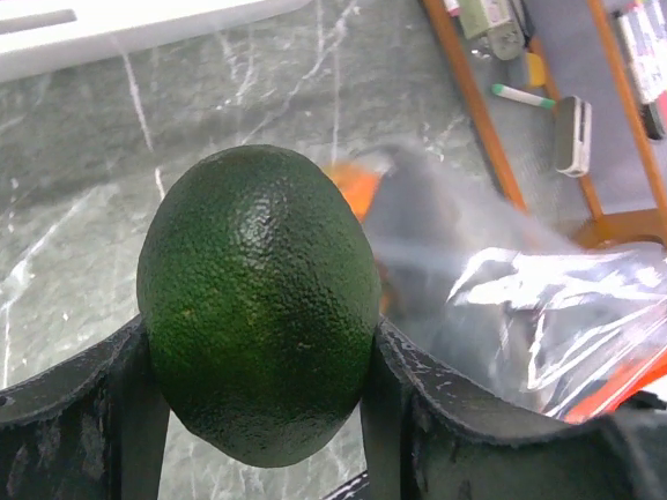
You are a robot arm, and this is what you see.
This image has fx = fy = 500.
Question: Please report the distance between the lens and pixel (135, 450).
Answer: Measured from the camera, pixel (135, 450) is 9.8 cm away.

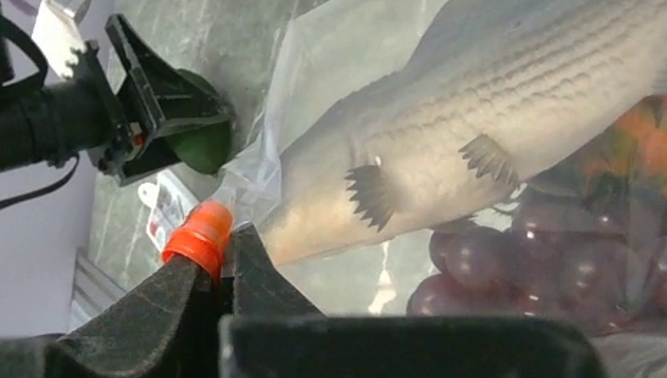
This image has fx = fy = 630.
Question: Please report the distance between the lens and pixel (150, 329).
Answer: Measured from the camera, pixel (150, 329) is 8.2 cm away.

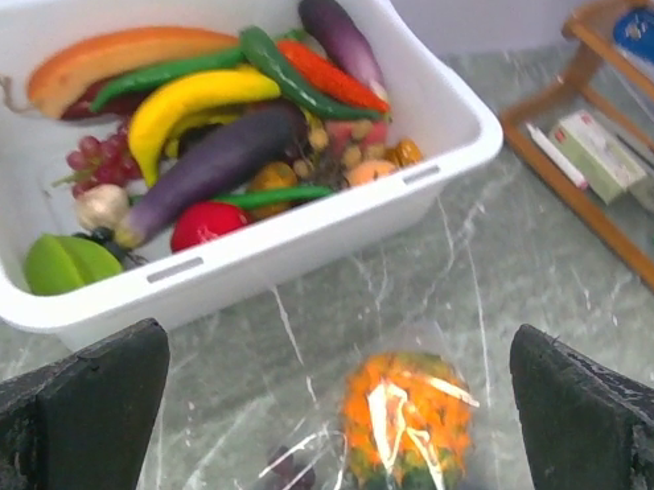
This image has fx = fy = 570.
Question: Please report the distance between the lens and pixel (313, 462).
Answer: Measured from the camera, pixel (313, 462) is 46.4 cm away.

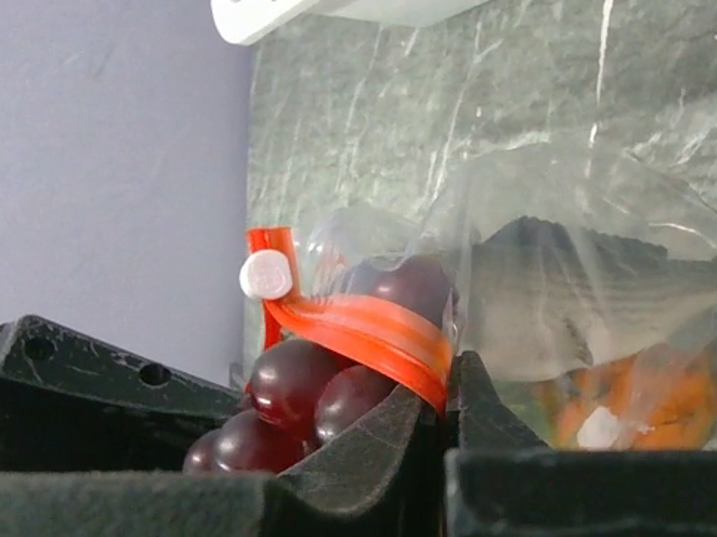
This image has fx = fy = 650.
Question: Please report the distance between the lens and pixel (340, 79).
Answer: Measured from the camera, pixel (340, 79) is 58.6 cm away.

